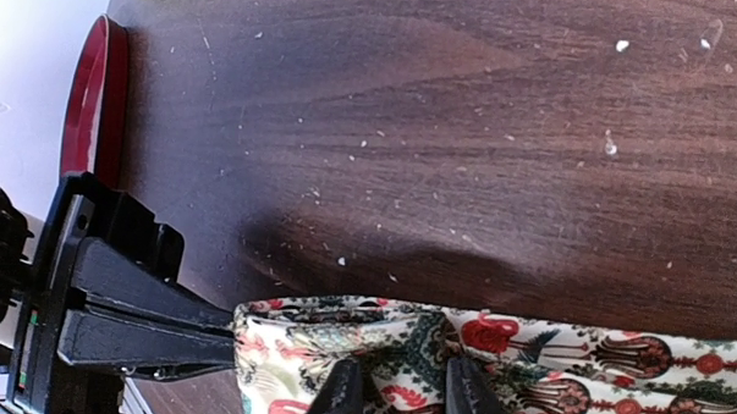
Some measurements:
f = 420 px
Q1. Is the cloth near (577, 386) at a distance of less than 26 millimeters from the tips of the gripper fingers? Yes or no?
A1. no

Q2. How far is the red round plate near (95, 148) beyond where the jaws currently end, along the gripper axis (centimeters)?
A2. 20.9 centimeters

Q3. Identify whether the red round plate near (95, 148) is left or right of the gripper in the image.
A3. left

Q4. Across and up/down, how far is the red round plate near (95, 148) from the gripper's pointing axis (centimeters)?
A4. 26.1 centimeters left and 2.4 centimeters down

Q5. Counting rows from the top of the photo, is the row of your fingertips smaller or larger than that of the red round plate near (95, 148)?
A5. larger

